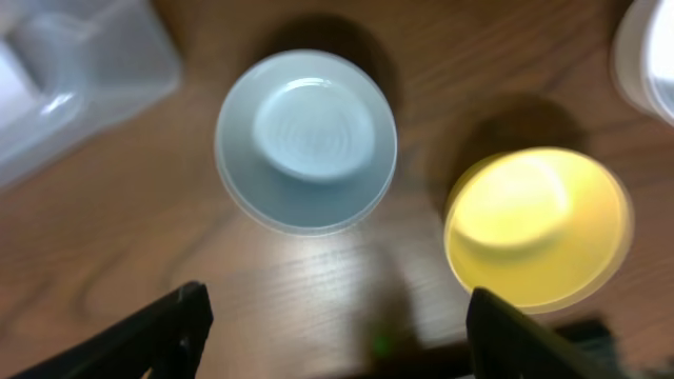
Which half, top or bottom, does the yellow cup located at (539, 225) occupy after the frame is given a three-quarter turn clockwise? top
Would a gripper moving from the yellow cup located at (539, 225) to the light blue cup located at (308, 140) need to go rightward in the frame? no
